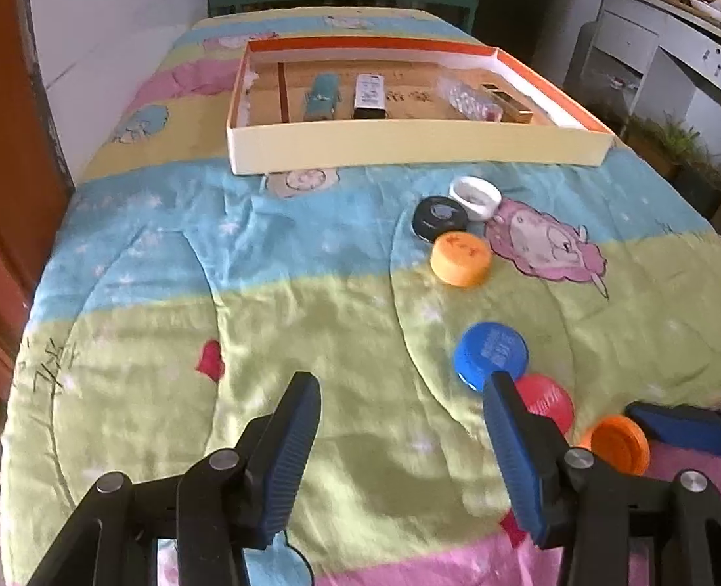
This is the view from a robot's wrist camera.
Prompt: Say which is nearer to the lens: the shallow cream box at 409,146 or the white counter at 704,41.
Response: shallow cream box

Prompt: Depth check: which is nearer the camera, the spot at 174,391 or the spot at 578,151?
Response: spot at 174,391

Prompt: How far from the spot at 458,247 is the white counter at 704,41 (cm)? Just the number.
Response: 133.0

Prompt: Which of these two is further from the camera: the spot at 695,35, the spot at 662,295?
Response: spot at 695,35

